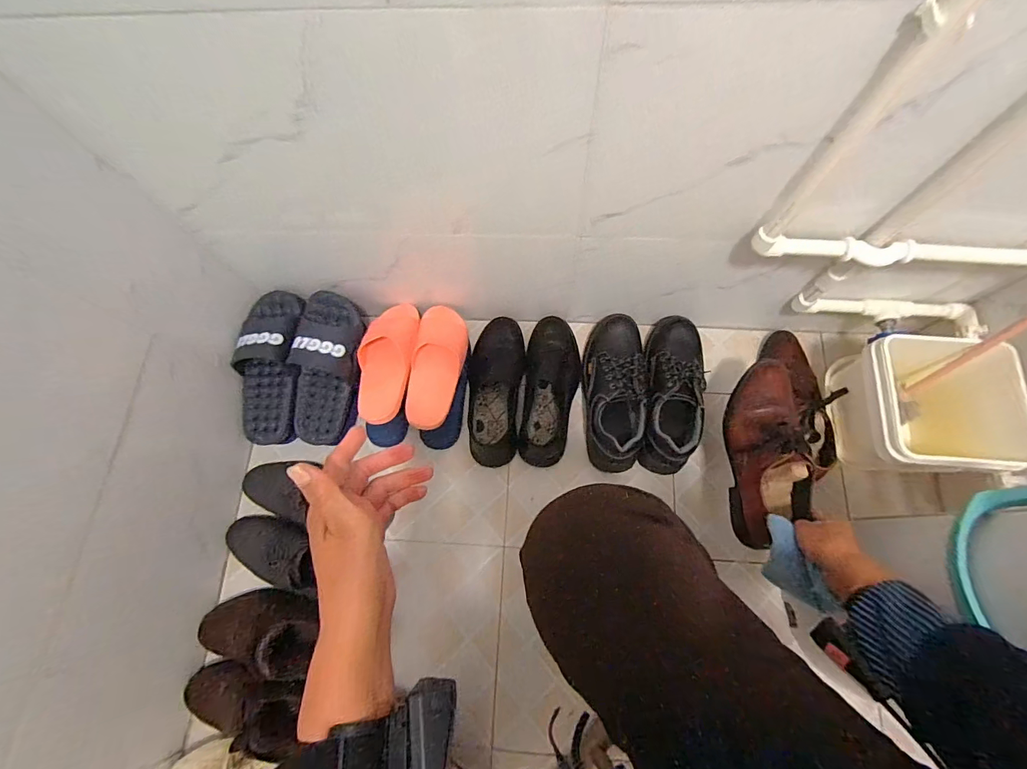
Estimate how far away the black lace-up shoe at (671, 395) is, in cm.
80.4
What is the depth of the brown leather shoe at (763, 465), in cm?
64.1
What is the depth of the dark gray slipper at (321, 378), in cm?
81.0
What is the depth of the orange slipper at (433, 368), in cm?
79.7
